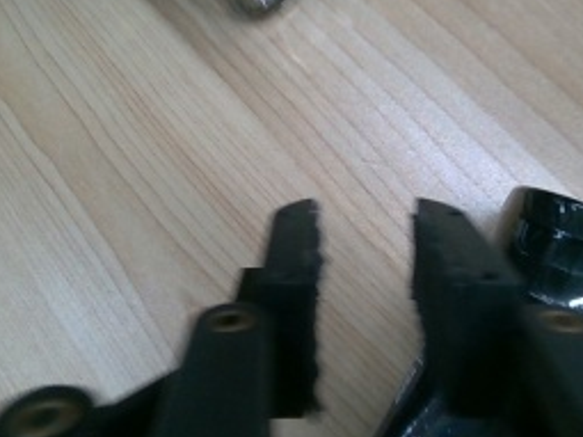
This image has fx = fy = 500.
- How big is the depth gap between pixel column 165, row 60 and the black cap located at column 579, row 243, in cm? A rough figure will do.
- 10 cm
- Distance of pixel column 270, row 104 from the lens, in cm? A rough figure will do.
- 17 cm
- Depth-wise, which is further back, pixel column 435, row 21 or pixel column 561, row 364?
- Pixel column 435, row 21
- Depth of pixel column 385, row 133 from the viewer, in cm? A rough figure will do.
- 16 cm
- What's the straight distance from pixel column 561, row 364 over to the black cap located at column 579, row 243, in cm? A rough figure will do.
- 3 cm
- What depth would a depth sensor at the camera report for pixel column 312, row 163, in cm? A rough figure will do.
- 16 cm
